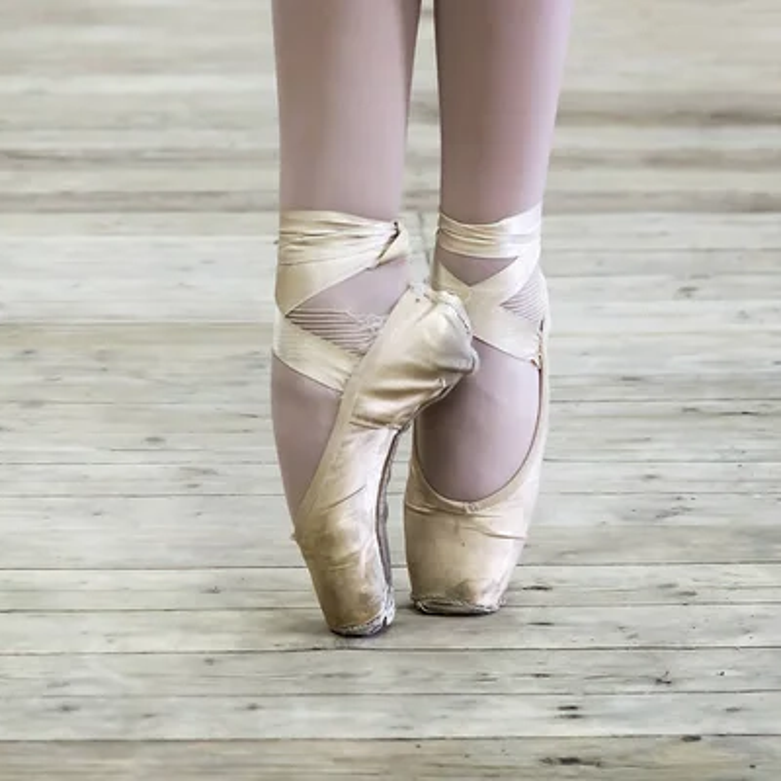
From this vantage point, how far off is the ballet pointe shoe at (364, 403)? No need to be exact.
The depth is 163 centimeters.
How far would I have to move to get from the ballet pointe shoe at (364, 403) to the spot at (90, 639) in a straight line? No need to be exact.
They're about 27 centimeters apart.
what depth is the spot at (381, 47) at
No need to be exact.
Roughly 157 centimeters.
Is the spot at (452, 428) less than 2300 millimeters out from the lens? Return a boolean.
True
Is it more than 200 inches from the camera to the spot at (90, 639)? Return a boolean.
False
